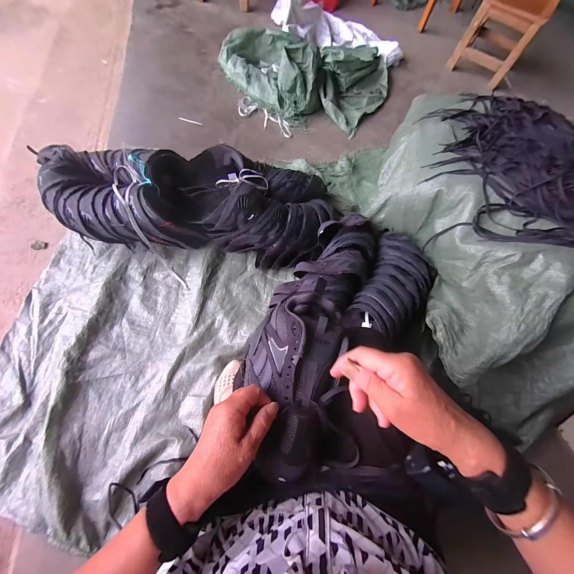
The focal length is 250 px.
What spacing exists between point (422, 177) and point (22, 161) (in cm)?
143.3

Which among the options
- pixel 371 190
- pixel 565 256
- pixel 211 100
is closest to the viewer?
pixel 565 256

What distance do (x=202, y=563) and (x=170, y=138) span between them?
1258 millimetres

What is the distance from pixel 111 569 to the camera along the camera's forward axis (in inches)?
8.19

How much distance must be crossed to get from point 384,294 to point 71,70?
179.1 cm

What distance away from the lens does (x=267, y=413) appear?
29.5 centimetres

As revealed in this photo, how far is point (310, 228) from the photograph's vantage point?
2.455ft

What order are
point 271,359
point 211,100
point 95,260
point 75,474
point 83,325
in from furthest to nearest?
1. point 211,100
2. point 95,260
3. point 83,325
4. point 75,474
5. point 271,359

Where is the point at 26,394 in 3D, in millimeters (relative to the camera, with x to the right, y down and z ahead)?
(-705, 292, 672)

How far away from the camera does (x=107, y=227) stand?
69.9 cm

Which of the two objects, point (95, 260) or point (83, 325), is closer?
point (83, 325)

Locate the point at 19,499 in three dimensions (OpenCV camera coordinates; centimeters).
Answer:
(-62.6, 49.8, 58.2)

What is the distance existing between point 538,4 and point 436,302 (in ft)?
5.586

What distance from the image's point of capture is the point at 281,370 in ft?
1.069

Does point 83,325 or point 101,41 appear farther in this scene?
point 101,41

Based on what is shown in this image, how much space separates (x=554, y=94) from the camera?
1.457 metres

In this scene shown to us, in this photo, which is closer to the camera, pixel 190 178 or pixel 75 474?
pixel 75 474

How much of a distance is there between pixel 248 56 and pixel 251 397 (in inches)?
62.30

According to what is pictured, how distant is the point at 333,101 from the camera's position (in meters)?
1.114

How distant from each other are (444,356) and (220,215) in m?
0.701

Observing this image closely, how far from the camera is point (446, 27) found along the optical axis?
1.527 metres

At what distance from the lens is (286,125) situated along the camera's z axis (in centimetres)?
111.4

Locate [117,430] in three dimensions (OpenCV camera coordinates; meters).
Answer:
(-0.444, 0.376, 0.652)
